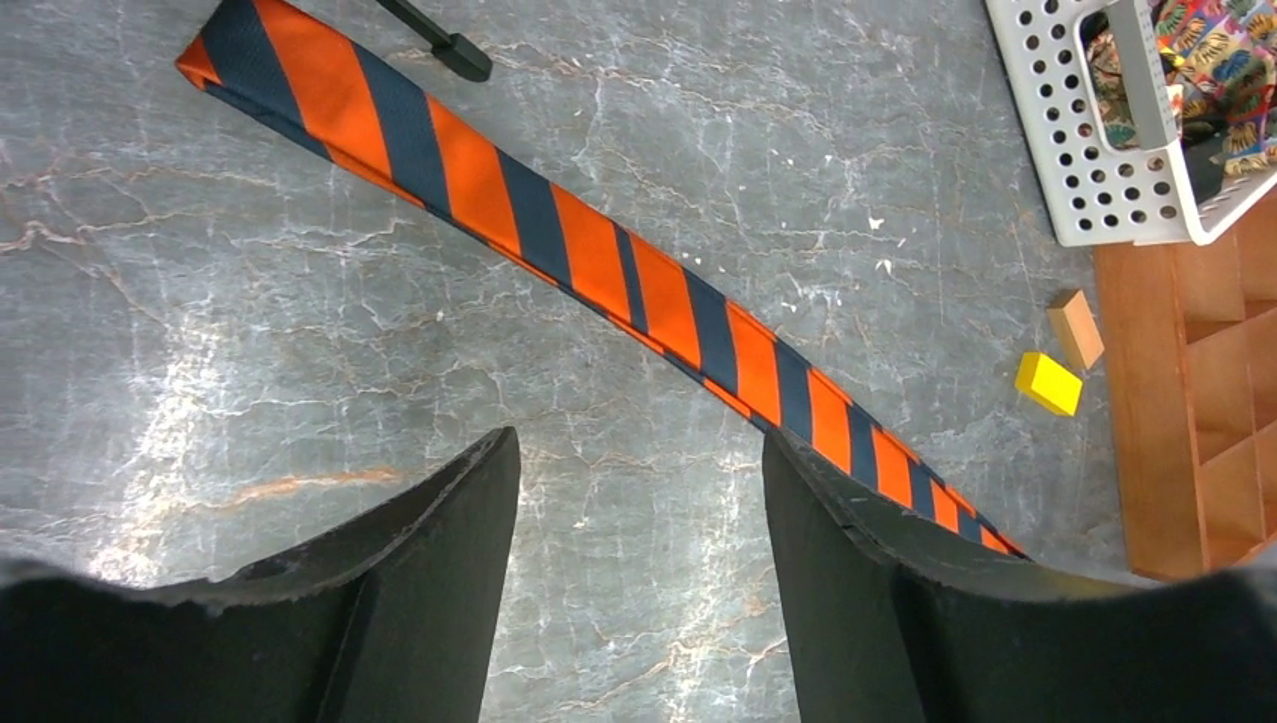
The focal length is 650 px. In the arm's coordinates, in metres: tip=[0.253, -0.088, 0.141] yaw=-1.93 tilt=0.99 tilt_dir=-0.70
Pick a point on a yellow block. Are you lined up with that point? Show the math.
Yellow block: at (1048, 383)
Where the gripper would land, going straight down: (498, 417)
Error right in the image ~ 0.350 m
Error up in the image ~ 0.012 m
Image right, in the arm's axes = (cos(yaw), sin(yaw)) = (cos(-1.93), sin(-1.93)) = (-0.352, -0.936)
Image up, in the arm's axes = (-sin(yaw), cos(yaw)) = (0.936, -0.352)
Move = error right * image right + error up * image up = 0.350 * (-0.352, -0.936) + 0.012 * (0.936, -0.352) = (-0.112, -0.332) m
Goal = tip + move = (0.253, -0.088) + (-0.112, -0.332) = (0.141, -0.420) m
Length of the move = sqrt((-0.112)**2 + (-0.332)**2) = 0.350 m
Lined up (within 0.02 m)? 0.350 >= 0.02, so no
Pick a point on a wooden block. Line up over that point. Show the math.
Wooden block: at (1071, 317)
Where the gripper would land, going straight down: (498, 417)
Error right in the image ~ 0.374 m
Error up in the image ~ 0.055 m
Image right, in the arm's axes = (cos(yaw), sin(yaw)) = (cos(-1.93), sin(-1.93)) = (-0.352, -0.936)
Image up, in the arm's axes = (-sin(yaw), cos(yaw)) = (0.936, -0.352)
Move = error right * image right + error up * image up = 0.374 * (-0.352, -0.936) + 0.055 * (0.936, -0.352) = (-0.080, -0.369) m
Goal = tip + move = (0.253, -0.088) + (-0.080, -0.369) = (0.173, -0.457) m
Length of the move = sqrt((-0.080)**2 + (-0.369)**2) = 0.378 m
Lined up before moving (within 0.02 m)? 0.378 >= 0.02, so no
